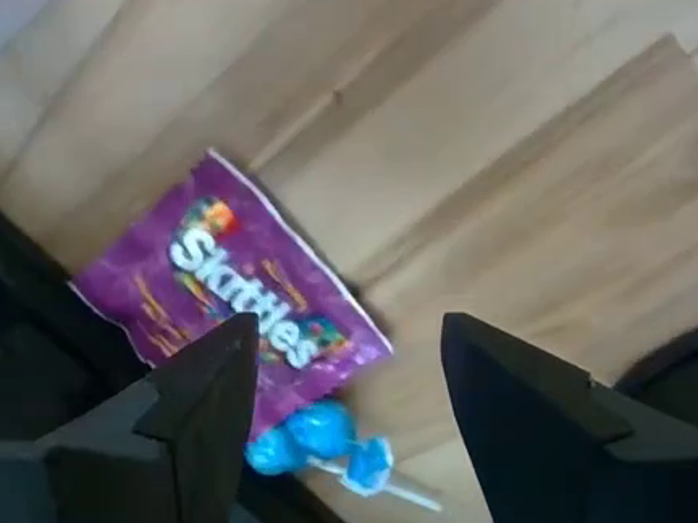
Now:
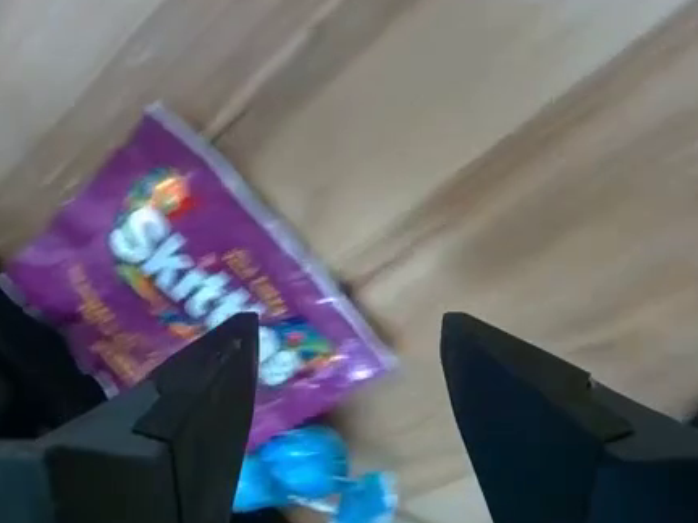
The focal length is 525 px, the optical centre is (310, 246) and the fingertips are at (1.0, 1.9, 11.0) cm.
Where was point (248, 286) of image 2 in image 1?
[279, 288]
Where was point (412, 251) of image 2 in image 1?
[407, 259]
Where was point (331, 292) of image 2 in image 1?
[344, 292]
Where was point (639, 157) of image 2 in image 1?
[576, 186]
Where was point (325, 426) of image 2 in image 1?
[337, 401]
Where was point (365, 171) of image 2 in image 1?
[372, 199]
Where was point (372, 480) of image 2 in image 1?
[374, 443]
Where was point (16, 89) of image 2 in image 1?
[97, 134]
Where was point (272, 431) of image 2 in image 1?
[295, 405]
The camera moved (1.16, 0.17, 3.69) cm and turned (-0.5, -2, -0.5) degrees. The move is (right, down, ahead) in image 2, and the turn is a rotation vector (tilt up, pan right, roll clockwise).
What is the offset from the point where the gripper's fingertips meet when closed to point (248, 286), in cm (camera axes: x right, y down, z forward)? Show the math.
In image 1: (279, 288)
Lens distortion: small
Without the rotation = (279, 288) rotated by (0.5, 2, 0.5) degrees = (297, 283)
Shift in x = 297 - 248 = 49 px
Pixels from centre = 297 - 310 = -13 px
Depth = (focal length × move right - pixels from centre × move ahead) / shift = (525 × 1.16 - (-13) × 3.69) / 49 = (609 - (-47.97)) / 49 = 656.97 / 49 = 13.4 cm
Right of the camera = (x - centre x) × depth / focal length = (248 - 310) × 13.4 / 525 = -1.6 cm
Down from the camera = (y - centre y) × depth / focal length = (286 - 246) × 13.4 / 525 = 1.0 cm
Offset = (right, down, depth) - fingertips = (-1.6, 1.0, 13.4) - (1.0, 1.9, 11.0) = (-2.6, -0.9, 2.4) cm
Between the fingers? no
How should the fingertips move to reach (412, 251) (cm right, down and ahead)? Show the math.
In image 1: (407, 259)
Lens distortion: small
Without the rotation = (407, 259) rotated by (0.5, 2, 0.5) degrees = (426, 255)
Shift in x = 426 - 412 = 14 px
Pixels from centre = 426 - 310 = 116 px
Depth = (focal length × move right - pixels from centre × move ahead) / shift = (525 × 1.16 - 116 × 3.69) / 14 = (609 - 428.04) / 14 = 180.96 / 14 = 12.9 cm
Right of the camera = (x - centre x) × depth / focal length = (412 - 310) × 12.9 / 525 = 2.5 cm
Down from the camera = (y - centre y) × depth / focal length = (251 - 246) × 12.9 / 525 = 0.1 cm
Offset = (right, down, depth) - fingertips = (2.5, 0.1, 12.9) - (1.0, 1.9, 11.0) = (1.5, -1.8, 1.9) cm
Between the fingers? no
